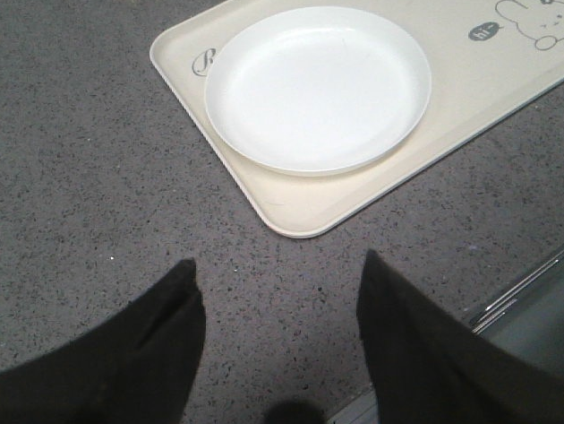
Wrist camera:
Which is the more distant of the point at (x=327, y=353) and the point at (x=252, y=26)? The point at (x=252, y=26)
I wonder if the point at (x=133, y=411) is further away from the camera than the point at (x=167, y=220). No
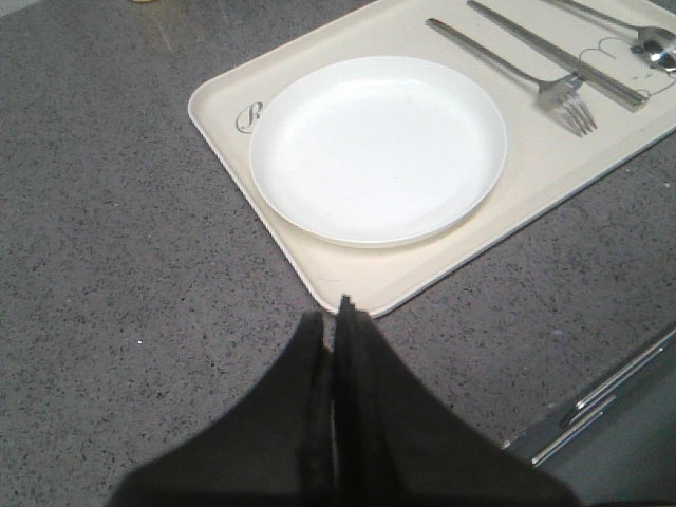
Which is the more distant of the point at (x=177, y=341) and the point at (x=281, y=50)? The point at (x=281, y=50)
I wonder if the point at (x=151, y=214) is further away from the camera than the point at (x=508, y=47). No
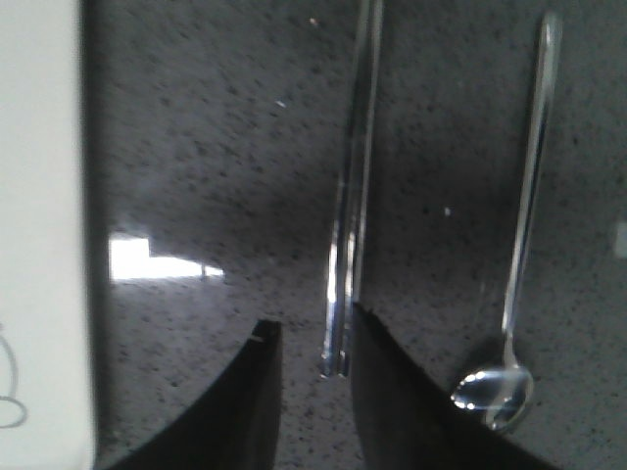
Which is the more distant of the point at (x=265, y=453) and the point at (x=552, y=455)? The point at (x=552, y=455)
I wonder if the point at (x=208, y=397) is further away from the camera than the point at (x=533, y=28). No
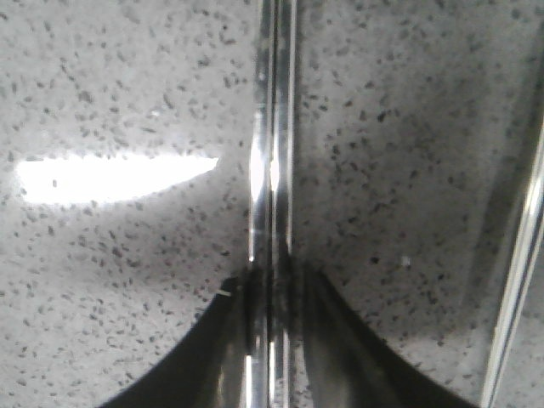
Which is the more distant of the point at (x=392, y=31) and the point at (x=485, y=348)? The point at (x=485, y=348)
